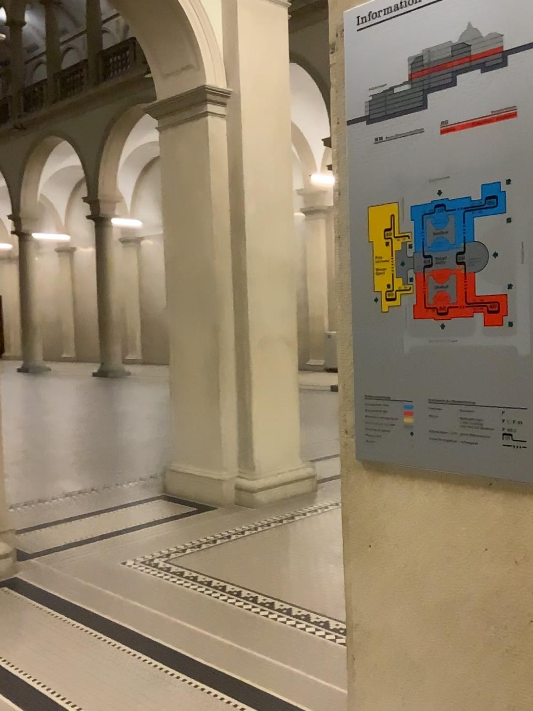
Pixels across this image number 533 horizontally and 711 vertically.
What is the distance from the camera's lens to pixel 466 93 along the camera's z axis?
137 cm

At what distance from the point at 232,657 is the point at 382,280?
2.36 meters

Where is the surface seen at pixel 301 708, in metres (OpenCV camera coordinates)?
(0.13, 1.31, 2.89)

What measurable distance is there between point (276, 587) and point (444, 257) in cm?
309

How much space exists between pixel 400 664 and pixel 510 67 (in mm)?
1146

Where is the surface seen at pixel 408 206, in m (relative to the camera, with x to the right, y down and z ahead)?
(0.27, -0.28, 1.47)

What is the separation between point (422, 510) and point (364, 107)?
0.80 meters

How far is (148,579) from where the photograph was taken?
14.2 ft

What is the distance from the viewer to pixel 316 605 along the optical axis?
3.90 metres

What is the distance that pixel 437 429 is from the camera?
1455 mm

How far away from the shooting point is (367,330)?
1561 millimetres

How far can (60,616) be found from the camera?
390cm

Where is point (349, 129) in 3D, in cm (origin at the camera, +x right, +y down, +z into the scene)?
(17, -46, 157)

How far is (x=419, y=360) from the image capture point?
1.48 metres

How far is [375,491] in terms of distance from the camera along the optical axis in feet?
5.22

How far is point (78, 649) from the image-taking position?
3515 mm
